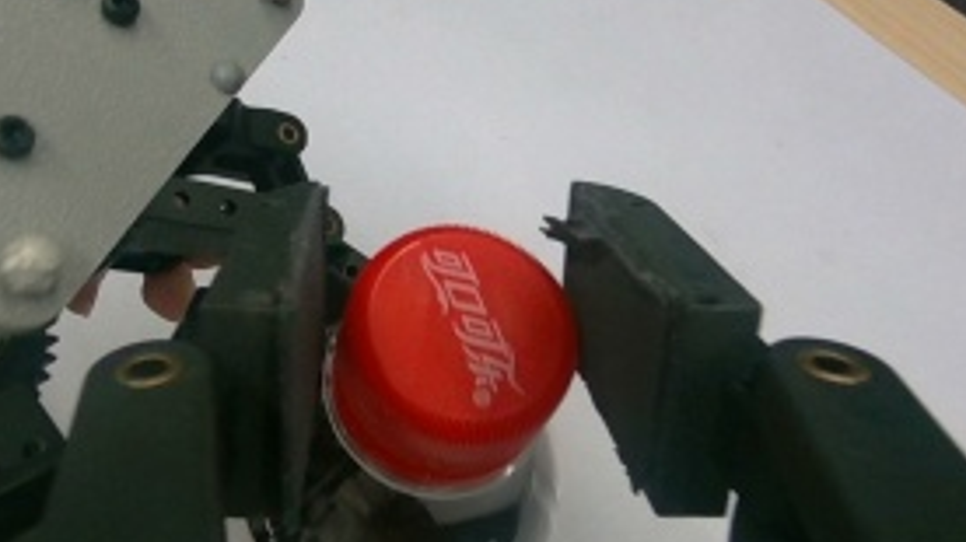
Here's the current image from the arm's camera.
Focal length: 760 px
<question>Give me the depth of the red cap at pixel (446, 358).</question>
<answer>approximately 104 mm</answer>
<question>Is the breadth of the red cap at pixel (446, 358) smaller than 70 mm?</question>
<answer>yes</answer>
